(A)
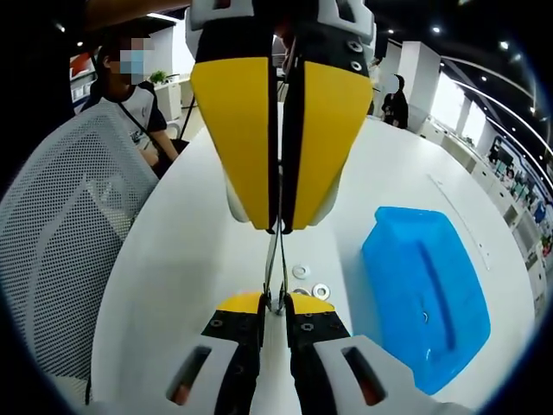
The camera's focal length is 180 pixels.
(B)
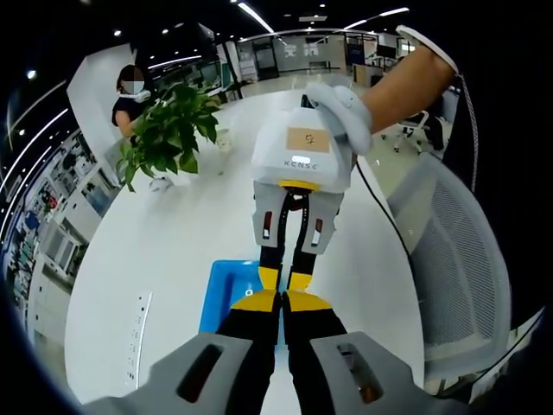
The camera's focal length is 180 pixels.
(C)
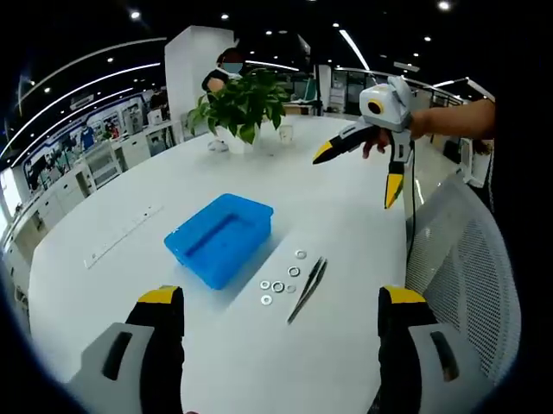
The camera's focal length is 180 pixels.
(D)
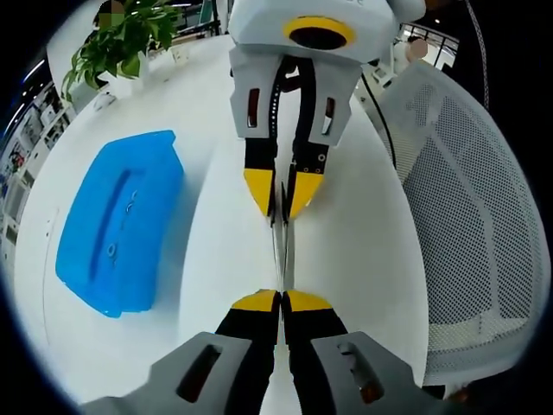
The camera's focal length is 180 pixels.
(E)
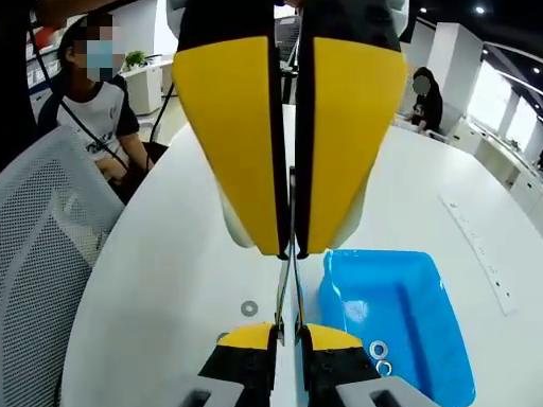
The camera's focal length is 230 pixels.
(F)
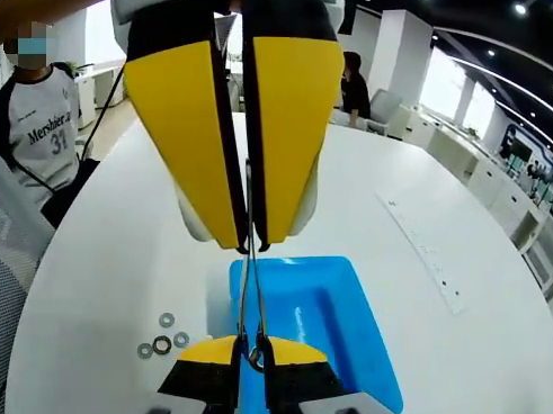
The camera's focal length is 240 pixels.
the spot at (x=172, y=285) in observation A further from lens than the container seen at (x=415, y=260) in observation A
no
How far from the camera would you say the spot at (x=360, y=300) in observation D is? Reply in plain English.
Its depth is about 0.13 m.
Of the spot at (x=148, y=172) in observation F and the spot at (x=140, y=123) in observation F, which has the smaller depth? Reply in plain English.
The spot at (x=148, y=172) in observation F is in front.
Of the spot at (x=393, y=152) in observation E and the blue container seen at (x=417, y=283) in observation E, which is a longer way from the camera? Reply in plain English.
The spot at (x=393, y=152) in observation E is further.
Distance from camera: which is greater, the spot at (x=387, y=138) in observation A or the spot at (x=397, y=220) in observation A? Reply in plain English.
The spot at (x=387, y=138) in observation A, by depth.
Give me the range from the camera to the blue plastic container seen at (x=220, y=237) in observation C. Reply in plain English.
The depth is 0.33 m.
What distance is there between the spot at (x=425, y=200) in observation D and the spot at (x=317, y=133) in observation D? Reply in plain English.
Approximately 0.20 m.
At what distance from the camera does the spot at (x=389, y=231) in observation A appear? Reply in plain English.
Around 0.13 m.
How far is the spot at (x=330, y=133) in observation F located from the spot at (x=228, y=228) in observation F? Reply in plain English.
Approximately 0.75 m.
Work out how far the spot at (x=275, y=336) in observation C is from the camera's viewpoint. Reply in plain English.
0.19 m or so.
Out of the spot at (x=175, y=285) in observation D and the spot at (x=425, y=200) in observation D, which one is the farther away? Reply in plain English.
the spot at (x=425, y=200) in observation D
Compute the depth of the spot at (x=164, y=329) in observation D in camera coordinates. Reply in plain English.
About 0.10 m from the camera.
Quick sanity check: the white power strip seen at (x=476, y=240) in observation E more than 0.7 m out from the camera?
no
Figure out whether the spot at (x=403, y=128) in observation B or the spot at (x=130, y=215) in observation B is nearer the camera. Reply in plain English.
The spot at (x=130, y=215) in observation B, it seems.
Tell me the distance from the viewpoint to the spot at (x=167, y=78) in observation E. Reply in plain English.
About 3.19 m from the camera.
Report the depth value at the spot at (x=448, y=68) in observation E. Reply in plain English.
Roughly 2.35 m.
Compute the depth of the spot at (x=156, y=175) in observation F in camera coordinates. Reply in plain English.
About 0.38 m.
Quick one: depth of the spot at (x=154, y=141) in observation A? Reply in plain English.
It's roughly 0.60 m from the lens.
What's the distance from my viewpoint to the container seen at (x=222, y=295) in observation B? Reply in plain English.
Around 0.30 m.
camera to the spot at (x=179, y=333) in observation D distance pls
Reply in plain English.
It's 0.10 m away.
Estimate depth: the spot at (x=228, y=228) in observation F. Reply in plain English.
Depth: 0.05 m.
